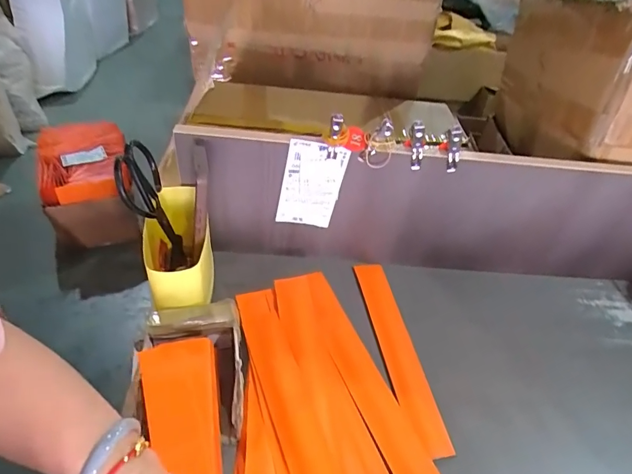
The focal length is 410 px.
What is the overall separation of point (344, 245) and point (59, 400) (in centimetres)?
39.6

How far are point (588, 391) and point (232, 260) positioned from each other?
51.3 cm

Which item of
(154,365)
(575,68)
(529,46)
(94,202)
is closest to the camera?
(154,365)

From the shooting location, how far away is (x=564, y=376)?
0.526 metres

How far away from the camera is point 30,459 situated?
0.314 meters

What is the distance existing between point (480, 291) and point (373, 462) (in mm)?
285

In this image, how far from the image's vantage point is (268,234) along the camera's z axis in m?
0.607

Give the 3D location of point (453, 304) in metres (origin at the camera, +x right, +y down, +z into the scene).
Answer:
(0.194, 0.095, 0.580)

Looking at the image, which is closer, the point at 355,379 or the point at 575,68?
the point at 355,379

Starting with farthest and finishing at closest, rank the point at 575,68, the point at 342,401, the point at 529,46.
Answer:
the point at 529,46, the point at 575,68, the point at 342,401

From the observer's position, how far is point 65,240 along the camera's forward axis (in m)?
1.408

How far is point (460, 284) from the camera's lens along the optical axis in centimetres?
59.7

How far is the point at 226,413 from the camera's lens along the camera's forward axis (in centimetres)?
45.0

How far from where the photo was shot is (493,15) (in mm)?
1981

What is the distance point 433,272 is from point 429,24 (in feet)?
1.608

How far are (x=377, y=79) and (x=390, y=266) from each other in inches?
17.89

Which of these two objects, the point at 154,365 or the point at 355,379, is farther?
the point at 355,379

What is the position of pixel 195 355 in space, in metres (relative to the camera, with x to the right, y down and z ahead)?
(-0.122, 0.121, 0.420)

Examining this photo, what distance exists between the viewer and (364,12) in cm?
83.6

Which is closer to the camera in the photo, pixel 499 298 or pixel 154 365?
pixel 154 365

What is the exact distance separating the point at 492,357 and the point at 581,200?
0.779 ft

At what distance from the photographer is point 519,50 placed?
0.675 m

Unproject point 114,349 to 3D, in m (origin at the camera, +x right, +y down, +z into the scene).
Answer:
(-0.601, 0.335, 1.228)
